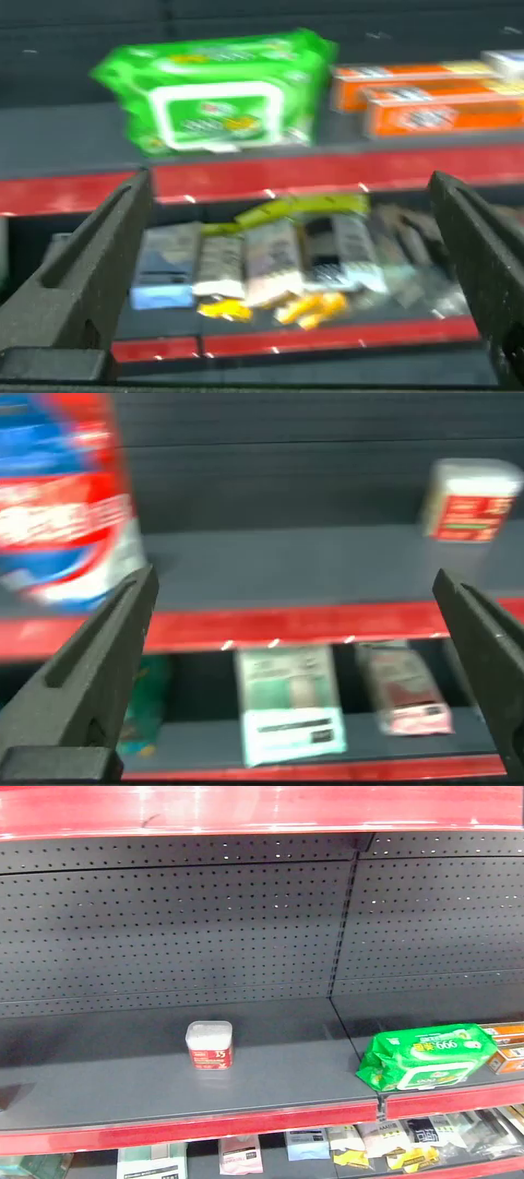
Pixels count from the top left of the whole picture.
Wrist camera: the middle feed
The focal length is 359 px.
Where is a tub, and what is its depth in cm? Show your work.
Pixel: (468, 497)
Endpoints: (472, 540), (475, 459)
Size in the image = √((475 - 472)² + (540 - 459)²) = 81 px
Real size ≈ 9.1 cm
Depth = focal length × real size / size in the image = 359 × 9.1 / 81 = 40.3 cm
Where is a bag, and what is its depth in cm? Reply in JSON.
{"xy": [32, 502], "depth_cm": 30.1}
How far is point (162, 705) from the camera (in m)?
0.730
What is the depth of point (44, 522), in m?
0.311
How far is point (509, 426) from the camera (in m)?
0.540
